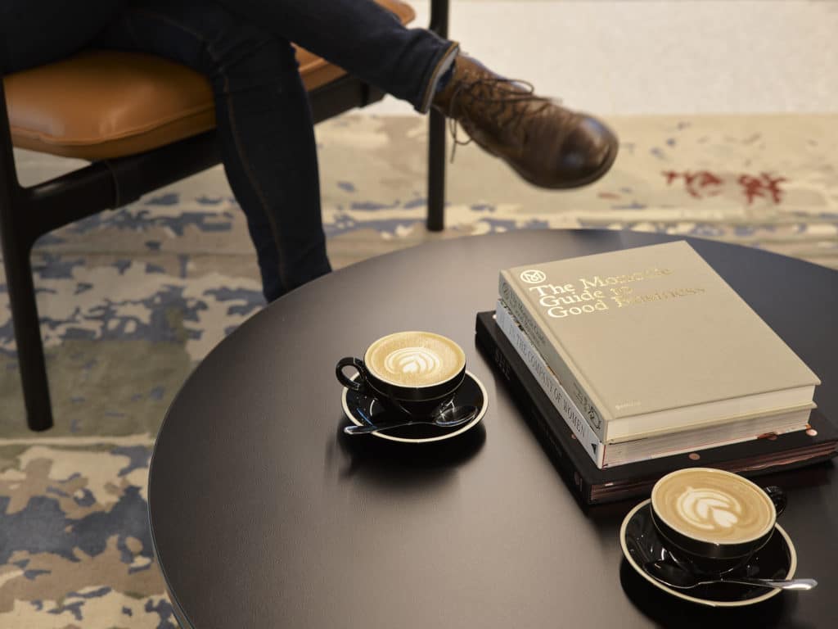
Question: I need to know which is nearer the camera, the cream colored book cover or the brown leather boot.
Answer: The cream colored book cover.

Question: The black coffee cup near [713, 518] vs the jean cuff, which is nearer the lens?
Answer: The black coffee cup.

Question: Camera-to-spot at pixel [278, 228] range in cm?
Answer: 198 cm.

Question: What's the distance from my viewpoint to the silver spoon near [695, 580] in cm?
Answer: 120 cm.

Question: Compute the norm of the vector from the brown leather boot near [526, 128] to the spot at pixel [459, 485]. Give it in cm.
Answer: 80 cm.

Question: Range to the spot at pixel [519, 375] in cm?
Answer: 142 cm.

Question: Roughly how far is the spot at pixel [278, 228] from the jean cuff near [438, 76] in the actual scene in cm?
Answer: 28 cm.

